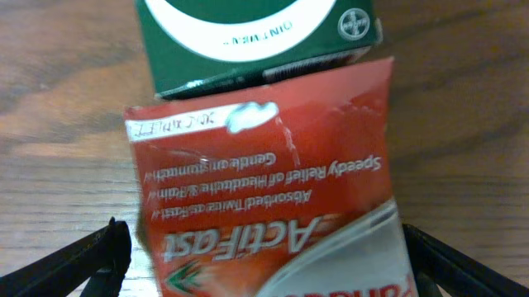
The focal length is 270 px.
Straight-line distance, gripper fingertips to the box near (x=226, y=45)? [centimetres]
6.7
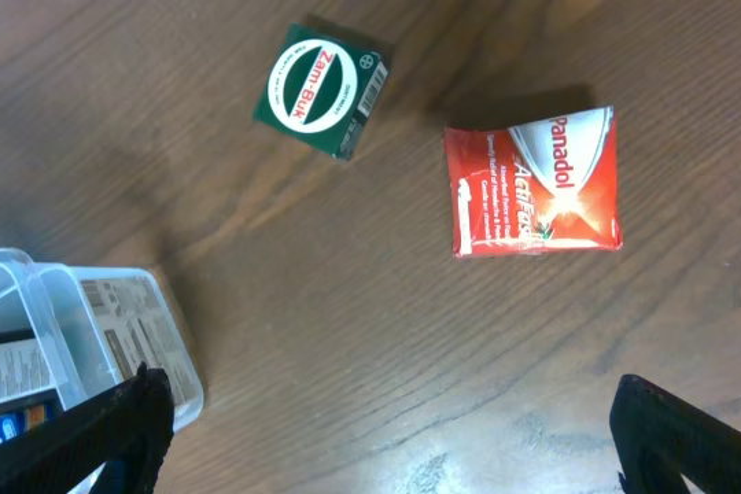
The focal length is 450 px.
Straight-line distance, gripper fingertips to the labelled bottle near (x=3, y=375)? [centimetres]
28.9
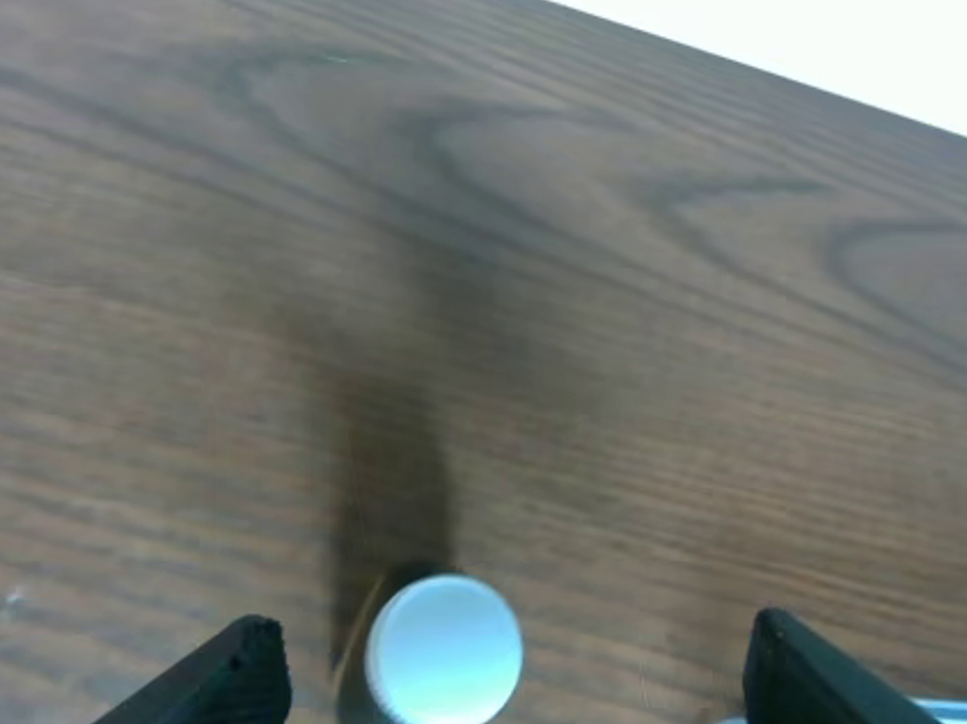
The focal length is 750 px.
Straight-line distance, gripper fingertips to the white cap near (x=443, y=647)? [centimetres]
5.3
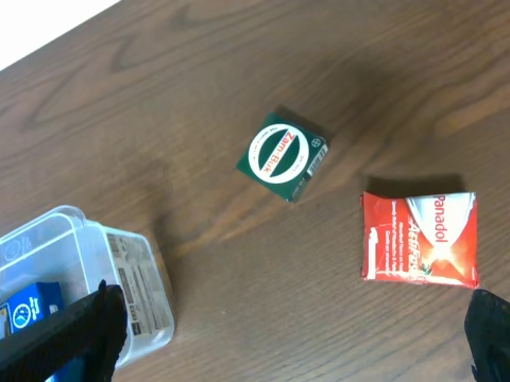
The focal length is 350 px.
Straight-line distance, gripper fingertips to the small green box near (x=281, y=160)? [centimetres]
22.1
